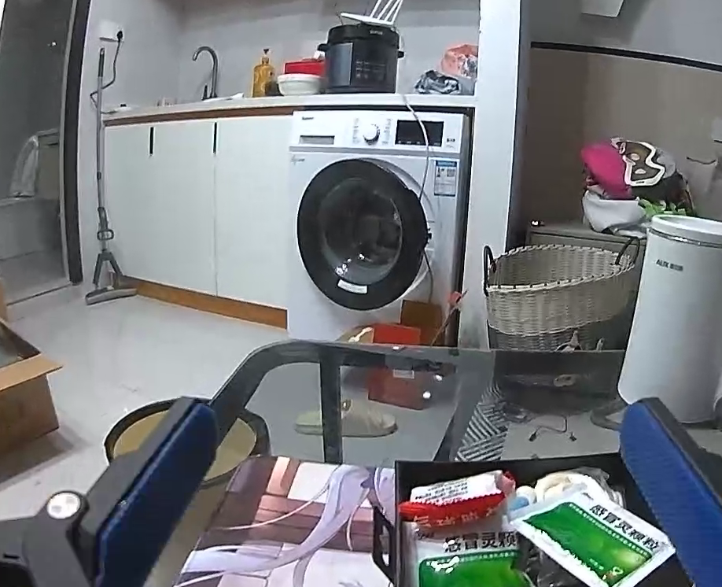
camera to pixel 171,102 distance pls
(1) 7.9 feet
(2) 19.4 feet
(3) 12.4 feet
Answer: (1)
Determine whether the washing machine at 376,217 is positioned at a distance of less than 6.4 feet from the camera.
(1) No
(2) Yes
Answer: (2)
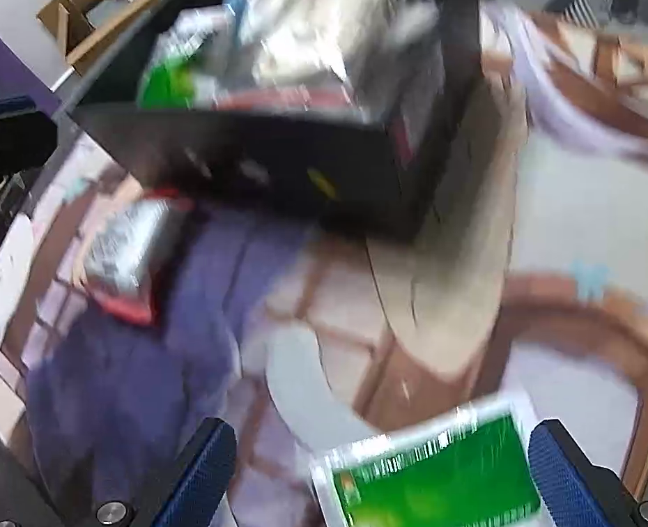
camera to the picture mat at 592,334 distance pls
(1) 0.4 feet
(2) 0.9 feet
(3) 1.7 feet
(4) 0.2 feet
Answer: (1)
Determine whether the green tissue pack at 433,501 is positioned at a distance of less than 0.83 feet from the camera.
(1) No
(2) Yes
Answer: (2)
